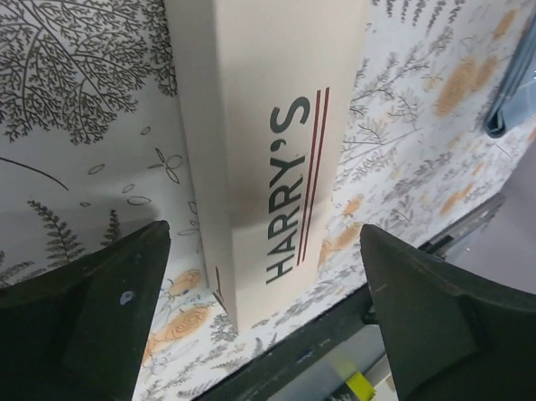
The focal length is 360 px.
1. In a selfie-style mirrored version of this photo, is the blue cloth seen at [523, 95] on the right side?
no
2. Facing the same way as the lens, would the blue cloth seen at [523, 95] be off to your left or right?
right
